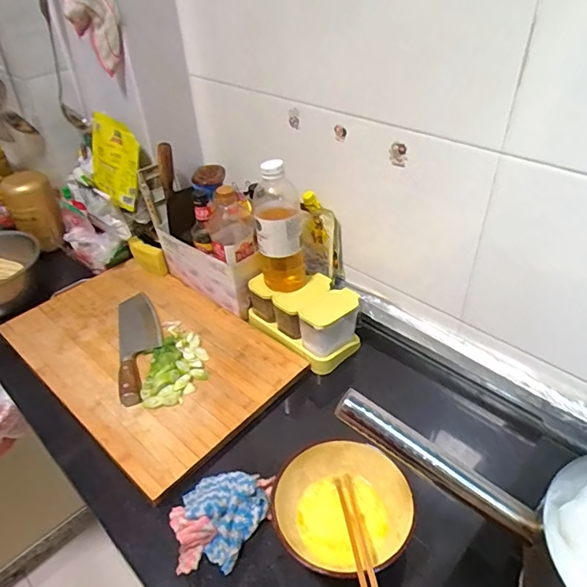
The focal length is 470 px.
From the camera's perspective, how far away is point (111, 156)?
0.93 metres

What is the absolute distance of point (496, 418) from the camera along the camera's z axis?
2.551 feet

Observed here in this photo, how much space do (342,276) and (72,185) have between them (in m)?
0.63

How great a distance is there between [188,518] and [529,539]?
41.2 cm

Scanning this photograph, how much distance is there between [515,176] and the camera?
61.2 centimetres

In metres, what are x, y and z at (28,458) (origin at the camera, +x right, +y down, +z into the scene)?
(-0.595, 0.370, 1.060)

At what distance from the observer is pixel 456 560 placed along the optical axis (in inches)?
23.90

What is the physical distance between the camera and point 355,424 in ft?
1.49

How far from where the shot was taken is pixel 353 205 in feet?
2.97

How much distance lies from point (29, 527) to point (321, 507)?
2.962ft

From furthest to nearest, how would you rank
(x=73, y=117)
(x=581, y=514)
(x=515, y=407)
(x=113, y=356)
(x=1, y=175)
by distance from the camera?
(x=1, y=175)
(x=73, y=117)
(x=113, y=356)
(x=515, y=407)
(x=581, y=514)

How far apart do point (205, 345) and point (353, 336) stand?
0.891 ft

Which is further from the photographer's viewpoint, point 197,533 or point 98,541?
point 98,541

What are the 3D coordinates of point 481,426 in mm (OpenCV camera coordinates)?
(313, 222, 788)

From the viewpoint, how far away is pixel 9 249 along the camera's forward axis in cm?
102.0

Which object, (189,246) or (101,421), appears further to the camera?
(189,246)

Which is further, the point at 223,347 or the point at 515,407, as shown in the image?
the point at 223,347

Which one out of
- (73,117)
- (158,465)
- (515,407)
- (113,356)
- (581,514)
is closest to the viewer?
(581,514)

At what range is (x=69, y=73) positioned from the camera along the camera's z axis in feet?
3.09

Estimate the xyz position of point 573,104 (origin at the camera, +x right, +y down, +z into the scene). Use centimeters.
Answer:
(32.1, -21.7, 54.1)

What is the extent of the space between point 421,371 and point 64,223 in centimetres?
82.1

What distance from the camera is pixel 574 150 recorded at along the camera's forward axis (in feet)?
1.85

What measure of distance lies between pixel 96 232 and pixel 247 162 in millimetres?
363
